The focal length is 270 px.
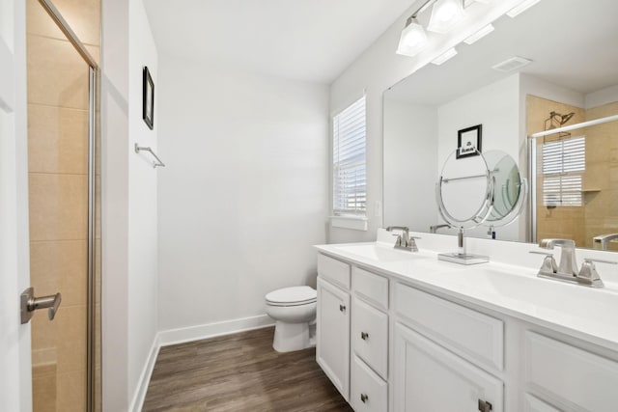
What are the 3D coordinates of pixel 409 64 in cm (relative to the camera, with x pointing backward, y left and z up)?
(-185, -68, 96)

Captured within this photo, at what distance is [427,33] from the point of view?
1.71 m

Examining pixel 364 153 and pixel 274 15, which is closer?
pixel 274 15

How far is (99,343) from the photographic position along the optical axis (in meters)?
1.37

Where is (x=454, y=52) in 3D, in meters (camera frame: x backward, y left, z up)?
(-1.54, -0.82, 0.87)

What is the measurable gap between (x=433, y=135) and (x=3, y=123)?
1.81 meters

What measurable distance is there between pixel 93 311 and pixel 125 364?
0.33m

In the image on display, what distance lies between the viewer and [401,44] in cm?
171

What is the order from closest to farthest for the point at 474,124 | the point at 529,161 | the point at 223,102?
1. the point at 529,161
2. the point at 474,124
3. the point at 223,102

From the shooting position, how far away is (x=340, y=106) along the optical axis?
2686mm

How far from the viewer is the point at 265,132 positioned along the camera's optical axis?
8.72 ft

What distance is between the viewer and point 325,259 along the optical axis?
1.77 m

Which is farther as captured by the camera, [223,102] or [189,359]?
[223,102]

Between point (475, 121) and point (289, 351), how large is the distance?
80.5 inches

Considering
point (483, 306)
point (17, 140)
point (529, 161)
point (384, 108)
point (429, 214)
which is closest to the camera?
point (17, 140)

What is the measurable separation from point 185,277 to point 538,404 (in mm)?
2391

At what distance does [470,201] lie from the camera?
4.91 ft

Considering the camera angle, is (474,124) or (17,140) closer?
(17,140)

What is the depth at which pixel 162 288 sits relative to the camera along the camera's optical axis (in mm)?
2336

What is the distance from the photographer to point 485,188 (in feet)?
4.63

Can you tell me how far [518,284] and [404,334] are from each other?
471 millimetres

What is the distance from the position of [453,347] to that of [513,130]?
3.29ft

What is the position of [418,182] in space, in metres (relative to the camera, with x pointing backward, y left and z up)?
(-1.79, -0.72, 0.15)
